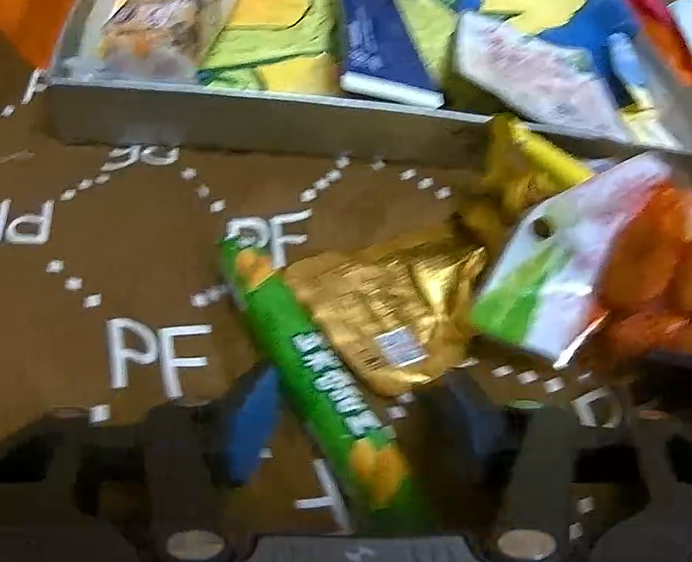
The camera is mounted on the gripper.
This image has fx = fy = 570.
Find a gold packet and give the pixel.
(x=395, y=317)

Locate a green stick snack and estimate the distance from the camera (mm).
(x=326, y=370), 153 mm

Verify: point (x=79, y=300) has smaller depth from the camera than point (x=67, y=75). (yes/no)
Yes.

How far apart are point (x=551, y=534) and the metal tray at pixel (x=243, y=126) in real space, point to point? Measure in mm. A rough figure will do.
198 mm.

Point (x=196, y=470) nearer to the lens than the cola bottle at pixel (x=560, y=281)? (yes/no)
Not in view.

